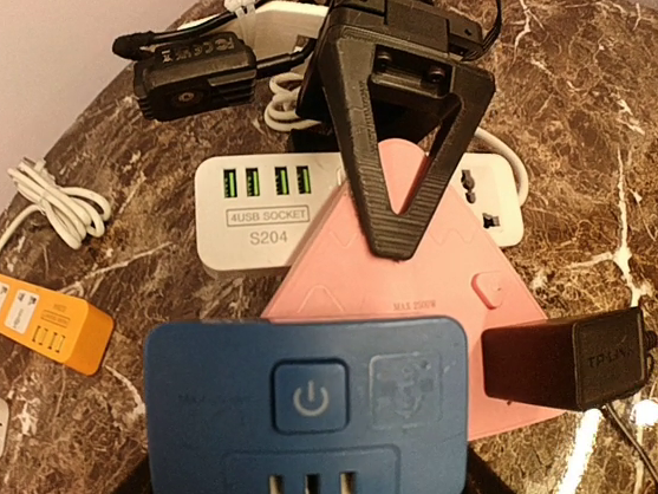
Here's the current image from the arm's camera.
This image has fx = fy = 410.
### i need the depth for the spot at pixel (45, 258)
approx. 318 mm

### please estimate depth for the spot at pixel (264, 244)
approx. 157 mm

### Between the spot at pixel (206, 129) and the spot at pixel (425, 389), which is further from where the shot was taken?
the spot at pixel (206, 129)

### Looking at this photo, what's the depth of the spot at pixel (39, 447)?
approx. 225 mm

### Going by depth from the camera, is the spot at pixel (497, 374) the nearer one relative to the spot at pixel (616, 102)? Write 1 for yes and 0 for no.
1

